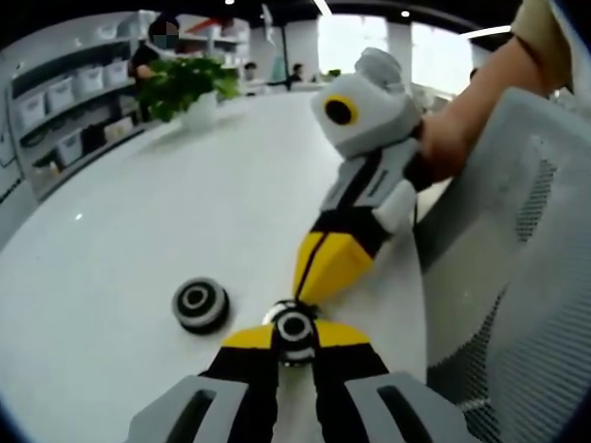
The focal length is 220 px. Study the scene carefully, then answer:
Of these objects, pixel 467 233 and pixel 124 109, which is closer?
pixel 467 233

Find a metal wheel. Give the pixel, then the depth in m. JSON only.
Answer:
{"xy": [293, 328], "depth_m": 0.121}

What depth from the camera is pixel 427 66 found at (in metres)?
3.255

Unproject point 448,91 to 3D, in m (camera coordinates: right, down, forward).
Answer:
(3.438, -2.897, 3.351)

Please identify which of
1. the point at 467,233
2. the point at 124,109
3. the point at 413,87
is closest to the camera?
the point at 467,233

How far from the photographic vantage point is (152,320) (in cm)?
14.0

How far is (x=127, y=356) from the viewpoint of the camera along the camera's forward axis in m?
0.110

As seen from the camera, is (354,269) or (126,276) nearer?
(354,269)

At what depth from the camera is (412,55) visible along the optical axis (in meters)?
3.223

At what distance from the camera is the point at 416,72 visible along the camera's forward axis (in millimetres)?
3433

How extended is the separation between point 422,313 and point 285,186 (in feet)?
0.738

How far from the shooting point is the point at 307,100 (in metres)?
1.023

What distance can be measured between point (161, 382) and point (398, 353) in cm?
16.4

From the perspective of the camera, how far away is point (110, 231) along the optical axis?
24.0 cm

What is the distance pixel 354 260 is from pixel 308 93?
1537 millimetres

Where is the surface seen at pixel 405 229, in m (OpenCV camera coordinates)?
(0.116, 0.008, 0.212)

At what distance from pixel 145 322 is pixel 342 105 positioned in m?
0.233

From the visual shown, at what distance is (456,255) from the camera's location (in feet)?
0.551
